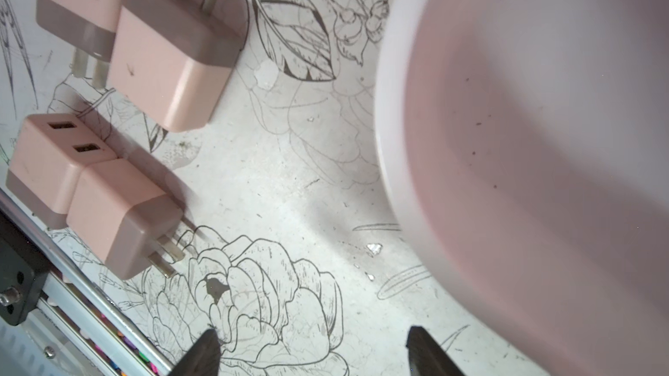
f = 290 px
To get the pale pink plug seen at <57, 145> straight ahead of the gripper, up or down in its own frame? up
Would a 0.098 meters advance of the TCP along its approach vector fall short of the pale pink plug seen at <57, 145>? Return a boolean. false
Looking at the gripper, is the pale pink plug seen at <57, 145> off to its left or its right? left
